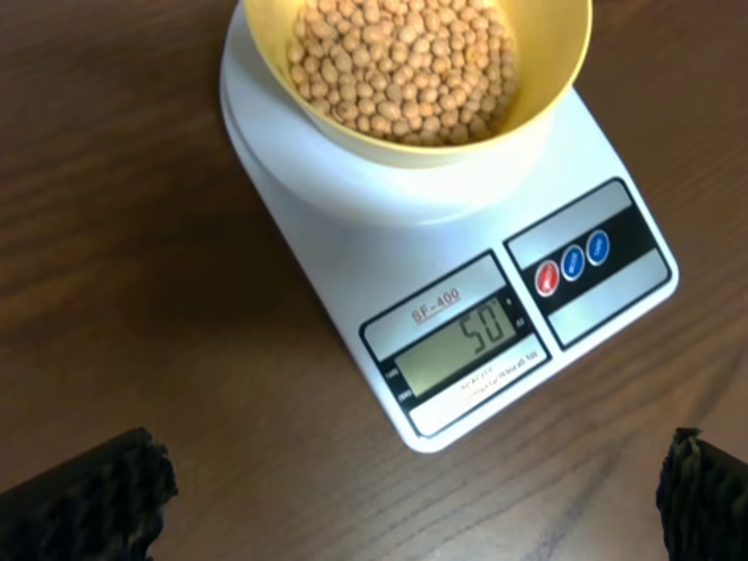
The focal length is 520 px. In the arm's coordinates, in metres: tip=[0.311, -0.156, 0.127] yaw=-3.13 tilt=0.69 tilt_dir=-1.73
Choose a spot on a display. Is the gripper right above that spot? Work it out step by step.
Display: at (480, 332)
Going straight down, the gripper lands at: (374, 429)
Error right in the picture ~ 0.043 m
Error up in the picture ~ 0.041 m
Picture right, in the arm's axes = (cos(yaw), sin(yaw)) = (cos(-3.13), sin(-3.13)) = (-1.000, -0.012)
Picture up, in the arm's axes = (-sin(yaw), cos(yaw)) = (0.012, -1.000)
Move = error right * picture right + error up * picture up = 0.043 * (-1.000, -0.012) + 0.041 * (0.012, -1.000) = (-0.043, -0.042) m
Goal = tip + move = (0.311, -0.156) + (-0.043, -0.042) = (0.268, -0.198) m
Length of the move = sqrt((-0.043)**2 + (-0.042)**2) = 0.060 m
Lined up (within 0.02 m)? 0.060 >= 0.02, so no
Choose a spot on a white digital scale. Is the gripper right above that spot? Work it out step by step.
White digital scale: at (484, 262)
Going straight down, the gripper lands at: (374, 429)
Error right in the picture ~ 0.044 m
Error up in the picture ~ 0.071 m
Picture right, in the arm's axes = (cos(yaw), sin(yaw)) = (cos(-3.13), sin(-3.13)) = (-1.000, -0.012)
Picture up, in the arm's axes = (-sin(yaw), cos(yaw)) = (0.012, -1.000)
Move = error right * picture right + error up * picture up = 0.044 * (-1.000, -0.012) + 0.071 * (0.012, -1.000) = (-0.043, -0.072) m
Goal = tip + move = (0.311, -0.156) + (-0.043, -0.072) = (0.268, -0.228) m
Length of the move = sqrt((-0.043)**2 + (-0.072)**2) = 0.084 m
Lined up (within 0.02 m)? 0.084 >= 0.02, so no
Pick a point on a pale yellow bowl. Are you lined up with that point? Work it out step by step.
Pale yellow bowl: at (558, 26)
Going straight down, the gripper lands at: (374, 429)
Error right in the picture ~ 0.060 m
Error up in the picture ~ 0.150 m
Picture right, in the arm's axes = (cos(yaw), sin(yaw)) = (cos(-3.13), sin(-3.13)) = (-1.000, -0.012)
Picture up, in the arm's axes = (-sin(yaw), cos(yaw)) = (0.012, -1.000)
Move = error right * picture right + error up * picture up = 0.060 * (-1.000, -0.012) + 0.150 * (0.012, -1.000) = (-0.058, -0.151) m
Goal = tip + move = (0.311, -0.156) + (-0.058, -0.151) = (0.253, -0.307) m
Length of the move = sqrt((-0.058)**2 + (-0.151)**2) = 0.162 m
Lined up (within 0.02 m)? 0.162 >= 0.02, so no
